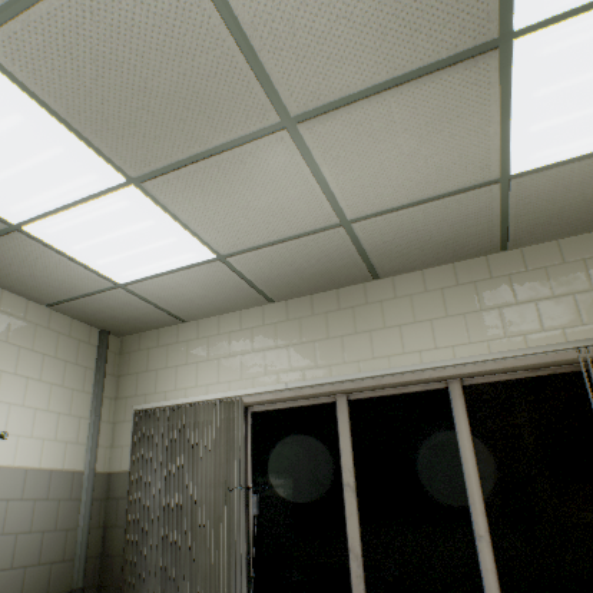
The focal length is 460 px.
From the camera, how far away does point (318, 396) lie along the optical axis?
3.99 metres

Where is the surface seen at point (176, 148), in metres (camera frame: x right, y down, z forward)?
(-0.65, -0.79, 2.49)

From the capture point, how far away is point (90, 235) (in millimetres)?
3169

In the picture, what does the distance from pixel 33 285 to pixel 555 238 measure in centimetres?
419

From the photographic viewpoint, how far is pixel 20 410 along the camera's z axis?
145 inches

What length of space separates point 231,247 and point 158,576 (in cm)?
288

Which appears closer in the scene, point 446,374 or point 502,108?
point 502,108

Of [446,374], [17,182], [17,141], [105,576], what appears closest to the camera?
[17,141]

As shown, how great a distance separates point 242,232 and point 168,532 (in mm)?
2671

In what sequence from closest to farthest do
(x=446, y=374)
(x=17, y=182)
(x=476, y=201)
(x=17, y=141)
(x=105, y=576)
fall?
(x=17, y=141) → (x=17, y=182) → (x=476, y=201) → (x=446, y=374) → (x=105, y=576)

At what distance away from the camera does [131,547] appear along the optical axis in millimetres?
3926

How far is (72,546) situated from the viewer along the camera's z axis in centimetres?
383

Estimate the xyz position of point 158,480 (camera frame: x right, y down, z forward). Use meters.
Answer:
(-1.29, 1.72, 4.09)

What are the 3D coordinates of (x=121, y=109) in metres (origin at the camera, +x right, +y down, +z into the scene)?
(-0.85, -0.90, 2.23)

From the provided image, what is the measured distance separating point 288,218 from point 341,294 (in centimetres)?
124

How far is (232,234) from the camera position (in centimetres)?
327

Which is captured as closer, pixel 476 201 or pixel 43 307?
pixel 476 201

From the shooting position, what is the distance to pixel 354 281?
4.06 metres

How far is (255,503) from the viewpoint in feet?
11.2

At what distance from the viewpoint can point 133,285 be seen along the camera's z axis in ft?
12.8

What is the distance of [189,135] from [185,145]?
8 cm

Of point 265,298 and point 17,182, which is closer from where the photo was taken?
point 17,182

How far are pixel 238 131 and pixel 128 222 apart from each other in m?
1.11
